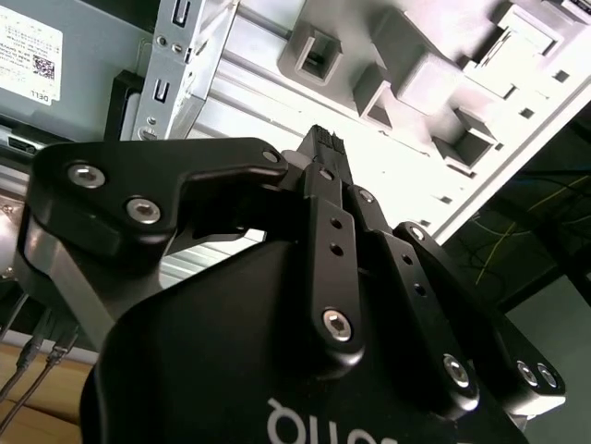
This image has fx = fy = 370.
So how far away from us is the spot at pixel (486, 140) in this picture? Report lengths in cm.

33.0 cm

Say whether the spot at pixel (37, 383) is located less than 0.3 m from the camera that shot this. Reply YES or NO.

NO

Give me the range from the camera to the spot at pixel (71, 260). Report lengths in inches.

2.8 in

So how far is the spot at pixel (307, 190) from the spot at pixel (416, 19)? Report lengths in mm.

262 mm

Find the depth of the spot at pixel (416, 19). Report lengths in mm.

301 mm

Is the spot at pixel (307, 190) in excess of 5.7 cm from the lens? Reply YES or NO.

YES

